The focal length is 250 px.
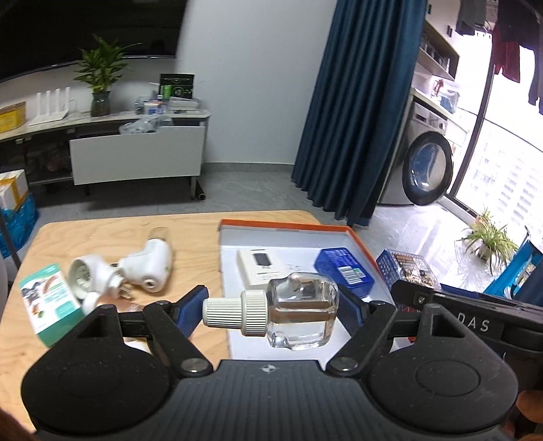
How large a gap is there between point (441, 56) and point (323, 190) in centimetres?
207.7

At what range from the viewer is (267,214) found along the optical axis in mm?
528

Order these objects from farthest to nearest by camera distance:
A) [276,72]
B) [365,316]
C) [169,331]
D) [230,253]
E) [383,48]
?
[276,72] → [383,48] → [230,253] → [365,316] → [169,331]

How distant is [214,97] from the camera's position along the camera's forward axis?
1.342 meters

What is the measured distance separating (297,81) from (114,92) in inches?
44.59

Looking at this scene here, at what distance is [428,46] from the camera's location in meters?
1.529

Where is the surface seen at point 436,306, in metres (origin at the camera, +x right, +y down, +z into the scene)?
(0.070, 0.031, 0.085)

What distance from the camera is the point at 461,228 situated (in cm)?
190.0

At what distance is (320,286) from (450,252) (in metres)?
1.815

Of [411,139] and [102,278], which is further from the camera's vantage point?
[411,139]

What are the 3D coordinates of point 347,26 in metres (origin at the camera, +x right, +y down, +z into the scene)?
(0.452, -1.187, 1.053)

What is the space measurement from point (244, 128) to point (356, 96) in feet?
2.446

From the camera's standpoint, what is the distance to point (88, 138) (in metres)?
0.775

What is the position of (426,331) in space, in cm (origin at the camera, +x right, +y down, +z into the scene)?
(5.4, 3.4, 7.0)

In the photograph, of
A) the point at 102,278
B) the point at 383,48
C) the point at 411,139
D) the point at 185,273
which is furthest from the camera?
the point at 411,139

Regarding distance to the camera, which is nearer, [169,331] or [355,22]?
[169,331]

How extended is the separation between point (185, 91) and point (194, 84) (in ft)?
0.396

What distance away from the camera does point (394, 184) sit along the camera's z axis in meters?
1.673

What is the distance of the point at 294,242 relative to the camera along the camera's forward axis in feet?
1.414

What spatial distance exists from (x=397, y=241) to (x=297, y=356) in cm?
133.1

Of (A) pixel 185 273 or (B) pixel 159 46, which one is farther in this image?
(B) pixel 159 46

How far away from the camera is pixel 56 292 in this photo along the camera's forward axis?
0.705ft

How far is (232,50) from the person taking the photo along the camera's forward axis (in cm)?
118.3
